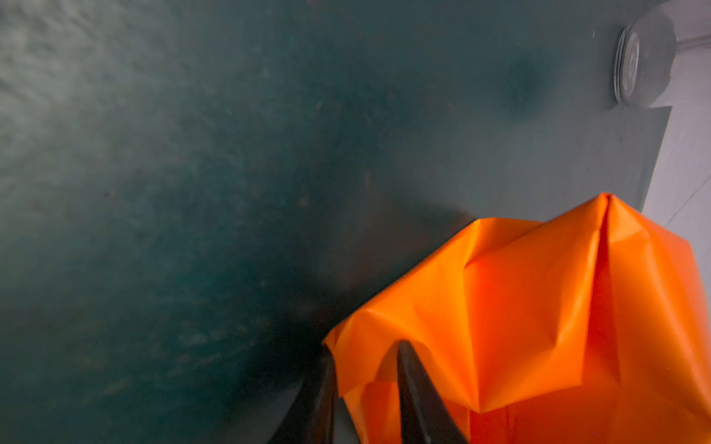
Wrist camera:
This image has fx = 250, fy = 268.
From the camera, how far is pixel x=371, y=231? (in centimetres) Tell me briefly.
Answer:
Close to 10.5 centimetres.
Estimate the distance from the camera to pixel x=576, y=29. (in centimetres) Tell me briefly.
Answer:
Looks like 19.3 centimetres.
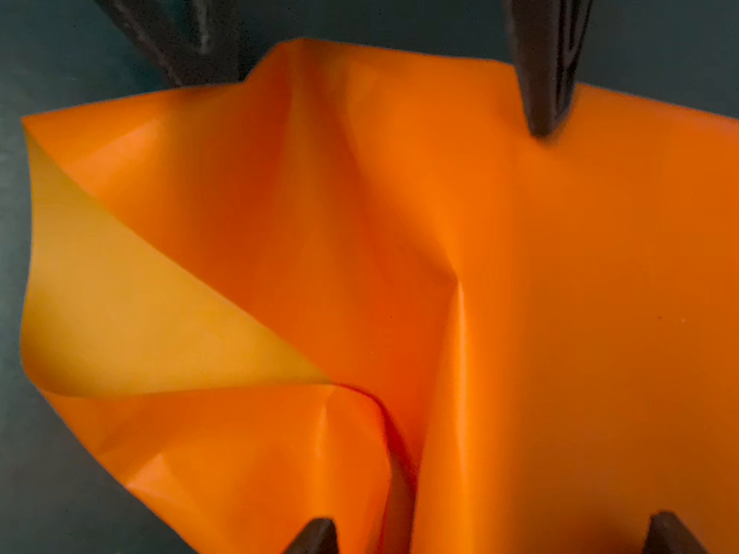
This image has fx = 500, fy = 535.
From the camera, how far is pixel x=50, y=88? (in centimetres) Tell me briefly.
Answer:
Close to 16.4 centimetres.
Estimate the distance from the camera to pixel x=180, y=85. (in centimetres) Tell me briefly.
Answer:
Looks like 13.8 centimetres.
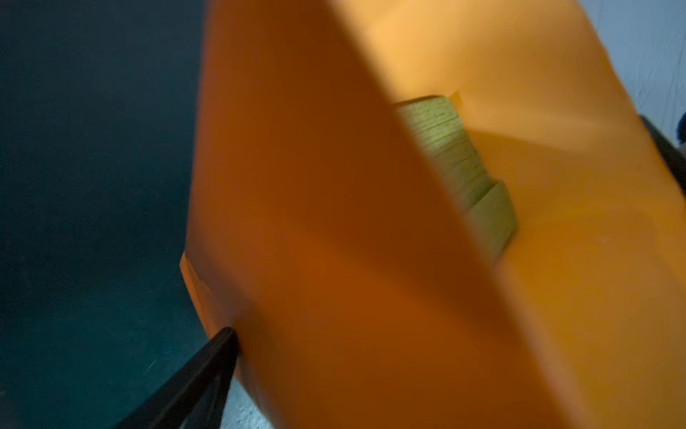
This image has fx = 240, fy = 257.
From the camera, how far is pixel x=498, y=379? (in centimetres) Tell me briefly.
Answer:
Close to 6.8 centimetres.
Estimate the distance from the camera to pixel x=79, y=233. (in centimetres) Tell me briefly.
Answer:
Looks like 14.3 centimetres.
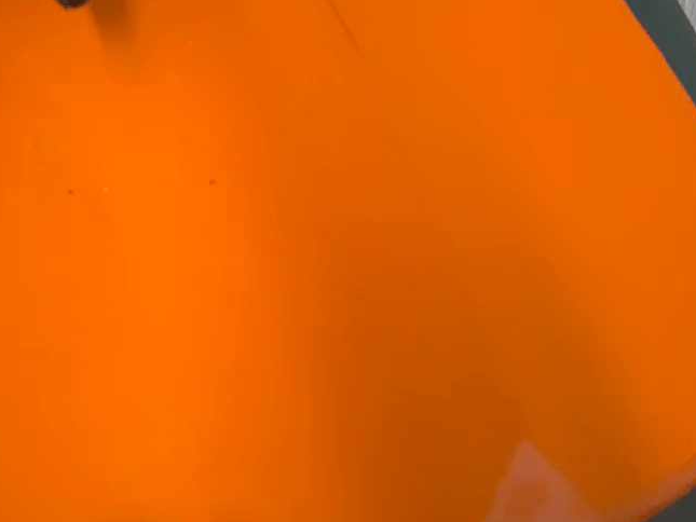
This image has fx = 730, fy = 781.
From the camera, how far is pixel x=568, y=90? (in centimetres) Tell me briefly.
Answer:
Close to 21.6 centimetres.
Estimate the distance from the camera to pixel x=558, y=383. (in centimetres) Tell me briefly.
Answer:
Looks like 17.2 centimetres.
